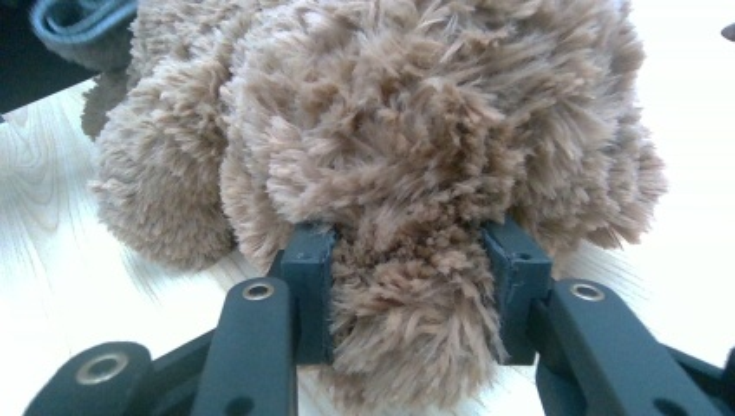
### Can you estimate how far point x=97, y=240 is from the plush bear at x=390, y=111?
They're about 0.215 m apart.

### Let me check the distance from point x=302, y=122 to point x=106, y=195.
0.124 m

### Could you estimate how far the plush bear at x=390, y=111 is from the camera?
Around 0.077 m.

